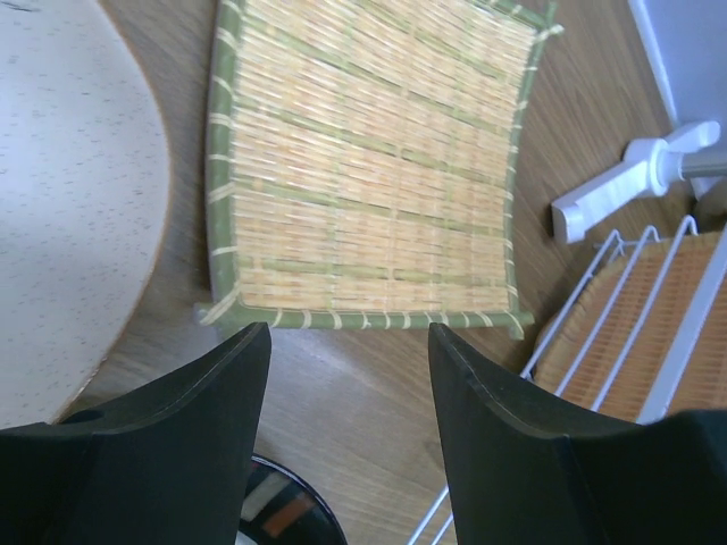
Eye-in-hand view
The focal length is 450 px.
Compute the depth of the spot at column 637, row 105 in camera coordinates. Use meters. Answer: 0.458 meters
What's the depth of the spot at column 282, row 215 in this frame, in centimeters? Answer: 20.7 centimeters
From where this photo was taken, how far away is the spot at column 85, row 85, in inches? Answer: 5.8 inches
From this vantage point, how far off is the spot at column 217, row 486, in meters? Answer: 0.098 meters
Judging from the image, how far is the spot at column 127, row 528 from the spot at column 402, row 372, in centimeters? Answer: 21.4 centimeters
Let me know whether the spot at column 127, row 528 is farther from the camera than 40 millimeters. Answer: yes
